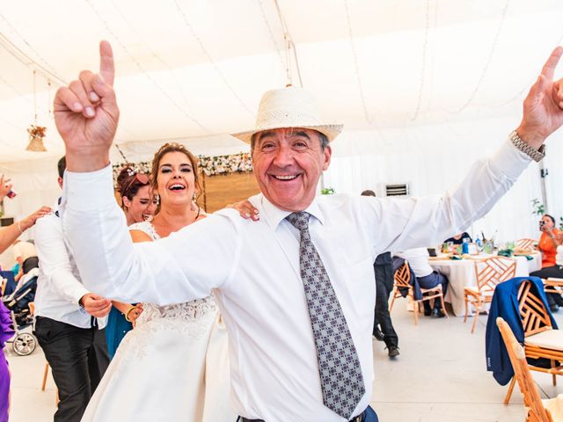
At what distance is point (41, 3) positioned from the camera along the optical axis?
4359mm

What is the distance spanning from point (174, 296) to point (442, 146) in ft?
31.5

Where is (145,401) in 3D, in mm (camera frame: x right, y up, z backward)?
(-540, -757, -1701)

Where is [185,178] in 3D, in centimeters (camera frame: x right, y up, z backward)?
(-49, 16, -219)

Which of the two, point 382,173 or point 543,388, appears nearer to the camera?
point 543,388

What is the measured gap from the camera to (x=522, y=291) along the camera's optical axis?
10.6ft

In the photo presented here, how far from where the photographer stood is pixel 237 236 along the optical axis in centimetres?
124

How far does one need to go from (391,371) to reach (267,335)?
3300 mm

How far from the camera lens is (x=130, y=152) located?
972 cm

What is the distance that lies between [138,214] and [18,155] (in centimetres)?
985

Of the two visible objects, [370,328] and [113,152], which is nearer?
[370,328]

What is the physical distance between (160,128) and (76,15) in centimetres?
442

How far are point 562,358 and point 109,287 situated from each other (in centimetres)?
315

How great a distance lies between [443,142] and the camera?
9484 millimetres

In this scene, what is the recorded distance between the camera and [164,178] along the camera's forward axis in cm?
218

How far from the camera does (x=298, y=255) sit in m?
1.26

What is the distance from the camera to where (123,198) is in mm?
2916

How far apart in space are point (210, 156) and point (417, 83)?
4787mm

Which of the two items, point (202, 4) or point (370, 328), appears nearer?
point (370, 328)

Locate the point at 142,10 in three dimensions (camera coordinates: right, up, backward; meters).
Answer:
(-1.50, 2.16, -4.60)

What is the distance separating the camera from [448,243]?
736 cm

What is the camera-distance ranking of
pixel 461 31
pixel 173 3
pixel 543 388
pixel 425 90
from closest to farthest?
pixel 543 388 → pixel 173 3 → pixel 461 31 → pixel 425 90

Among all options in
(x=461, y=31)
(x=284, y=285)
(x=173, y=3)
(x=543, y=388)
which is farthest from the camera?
(x=461, y=31)
